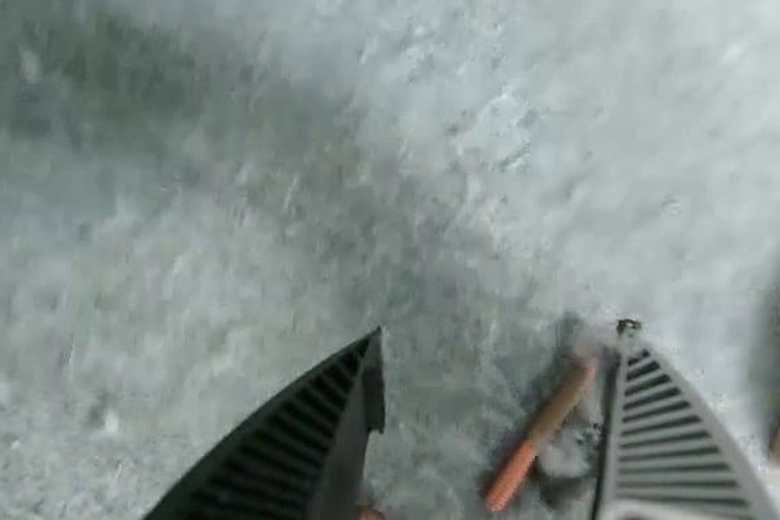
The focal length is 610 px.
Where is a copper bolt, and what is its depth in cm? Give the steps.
Location: (512, 474)
Endpoints: (489, 508), (589, 362)
Size in pixels = √((589 − 489)² + (508 − 362)²) = 177 px
Actual size ≈ 6.6 cm
Depth = focal length × actual size ÷ size in pixels = 610 × 6.6 ÷ 177 = 22.7 cm
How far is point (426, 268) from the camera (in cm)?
22.5
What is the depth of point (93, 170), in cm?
19.6
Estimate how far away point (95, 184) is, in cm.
19.5
